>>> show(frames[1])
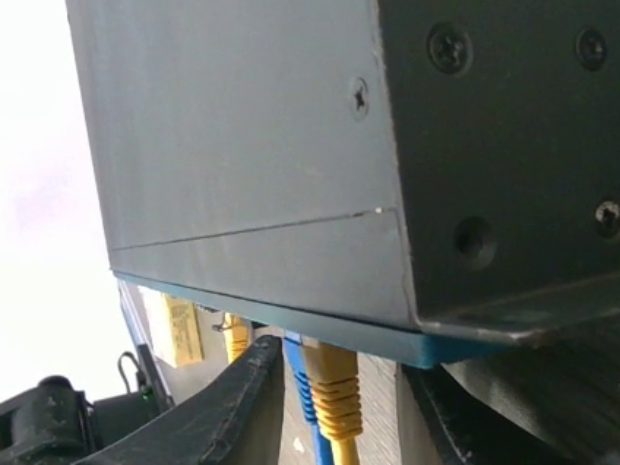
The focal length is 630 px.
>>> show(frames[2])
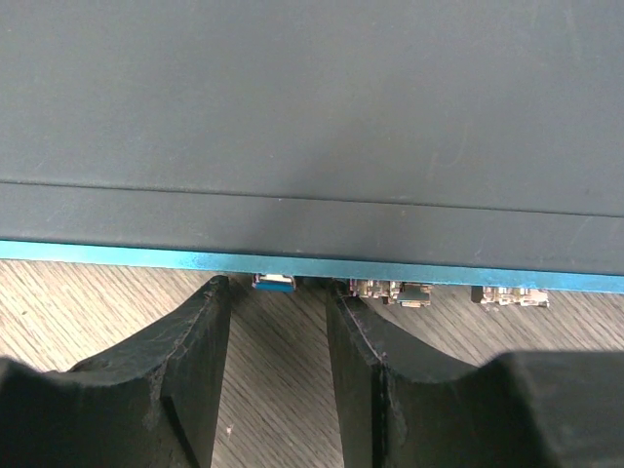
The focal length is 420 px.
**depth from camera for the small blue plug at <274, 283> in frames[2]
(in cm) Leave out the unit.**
12.1

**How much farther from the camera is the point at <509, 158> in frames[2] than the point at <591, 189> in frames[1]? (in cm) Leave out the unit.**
3.6

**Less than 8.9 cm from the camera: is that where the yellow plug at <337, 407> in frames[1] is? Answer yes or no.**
No

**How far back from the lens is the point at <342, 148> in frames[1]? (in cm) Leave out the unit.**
8.7

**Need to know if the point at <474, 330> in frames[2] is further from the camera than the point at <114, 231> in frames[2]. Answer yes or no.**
Yes

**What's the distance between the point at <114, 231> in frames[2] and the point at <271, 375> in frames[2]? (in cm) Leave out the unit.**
7.4

